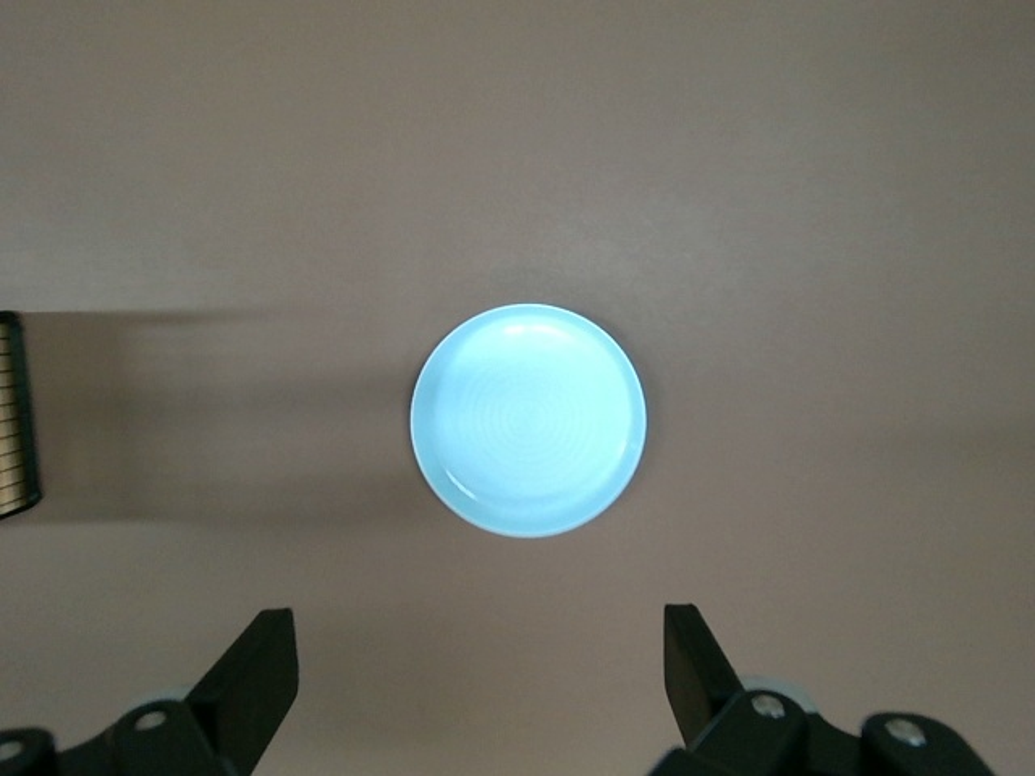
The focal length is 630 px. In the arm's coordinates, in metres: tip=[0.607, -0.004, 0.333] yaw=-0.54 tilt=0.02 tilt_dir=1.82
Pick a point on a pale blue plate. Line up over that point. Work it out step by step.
Pale blue plate: at (529, 411)
Where the gripper would land: (509, 422)
Error right in the picture: about 0.016 m
Error up in the picture: about 0.008 m
Picture right, in the arm's axes = (cos(yaw), sin(yaw)) = (cos(-0.54), sin(-0.54)) = (0.858, -0.514)
Picture up, in the arm's axes = (-sin(yaw), cos(yaw)) = (0.514, 0.858)
Move = error right * picture right + error up * picture up = 0.016 * (0.858, -0.514) + 0.008 * (0.514, 0.858) = (0.018, -0.001) m
Goal = tip + move = (0.607, -0.004) + (0.018, -0.001) = (0.625, -0.005) m
Length of the move = sqrt(0.018^2 + (-0.001)^2) = 0.018 m
Lined up before the move (within 0.02 m)? 0.018 < 0.02, so yes
